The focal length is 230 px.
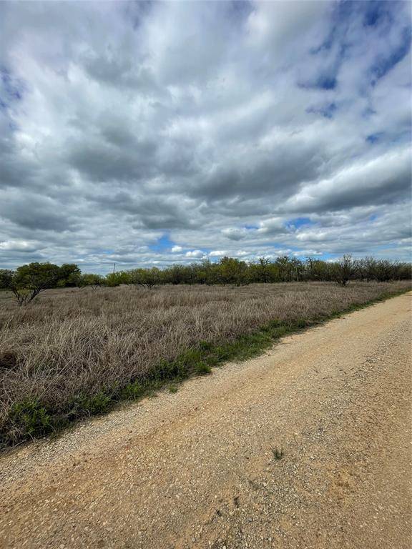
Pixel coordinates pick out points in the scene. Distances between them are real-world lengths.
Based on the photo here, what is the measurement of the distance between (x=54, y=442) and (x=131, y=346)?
8.03ft

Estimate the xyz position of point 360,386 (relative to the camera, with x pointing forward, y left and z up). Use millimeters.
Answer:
(4141, -2782, -2011)

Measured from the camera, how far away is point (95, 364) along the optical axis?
461cm

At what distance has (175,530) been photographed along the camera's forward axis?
1.90m

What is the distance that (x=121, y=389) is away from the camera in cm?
418

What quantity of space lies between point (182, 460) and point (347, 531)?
1591mm

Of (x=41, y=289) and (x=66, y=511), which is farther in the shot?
(x=41, y=289)

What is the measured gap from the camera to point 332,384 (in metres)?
4.19

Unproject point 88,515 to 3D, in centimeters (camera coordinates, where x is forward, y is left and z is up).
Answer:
(203, 103, -212)

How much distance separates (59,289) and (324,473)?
46.4m

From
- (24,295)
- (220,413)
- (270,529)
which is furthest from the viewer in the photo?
(24,295)

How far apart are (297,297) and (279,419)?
35.8 ft

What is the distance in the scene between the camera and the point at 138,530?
6.22ft

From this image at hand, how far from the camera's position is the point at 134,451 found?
276 centimetres

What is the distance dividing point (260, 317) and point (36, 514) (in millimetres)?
7438

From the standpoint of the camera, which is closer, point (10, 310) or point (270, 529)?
point (270, 529)

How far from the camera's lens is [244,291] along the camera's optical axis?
21.6m

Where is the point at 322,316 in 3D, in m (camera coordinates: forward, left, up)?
(9.84, -4.99, -1.79)

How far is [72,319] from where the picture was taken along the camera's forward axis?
784cm

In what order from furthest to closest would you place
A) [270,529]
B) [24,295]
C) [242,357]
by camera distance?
[24,295] → [242,357] → [270,529]

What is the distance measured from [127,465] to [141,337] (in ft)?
12.3

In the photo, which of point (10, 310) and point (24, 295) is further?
point (24, 295)

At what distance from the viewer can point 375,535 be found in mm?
1841
